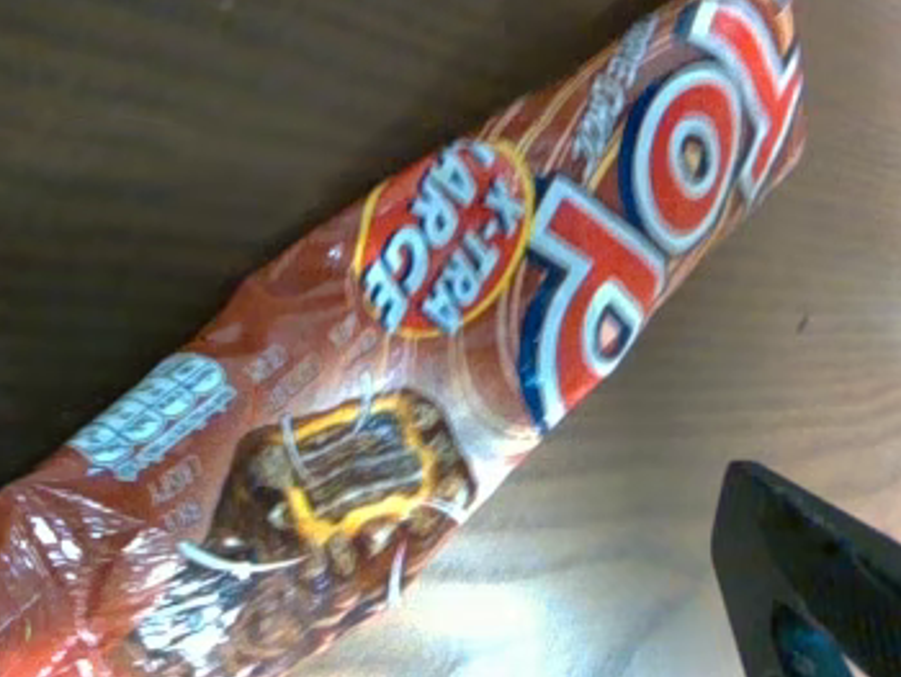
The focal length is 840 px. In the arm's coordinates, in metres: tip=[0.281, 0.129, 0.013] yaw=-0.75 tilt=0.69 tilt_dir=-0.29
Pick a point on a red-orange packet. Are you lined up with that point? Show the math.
Red-orange packet: at (232, 518)
Going straight down, the gripper lands at: (291, 525)
Offset right in the image ≈ -0.008 m
Offset up in the image ≈ 0.003 m
Image right, in the arm's axes = (cos(yaw), sin(yaw)) = (cos(-0.75), sin(-0.75)) = (0.732, -0.682)
Image up, in the arm's axes = (-sin(yaw), cos(yaw)) = (0.682, 0.732)
Move = offset right × image right + offset up × image up = -0.008 × (0.732, -0.682) + 0.003 × (0.682, 0.732) = (-0.004, 0.008) m
Goal = tip + move = (0.281, 0.129) + (-0.004, 0.008) = (0.277, 0.137) m
Length of the move = √((-0.004)² + 0.008²) = 0.009 m
Lined up (within 0.02 m)? 0.009 < 0.02, so yes
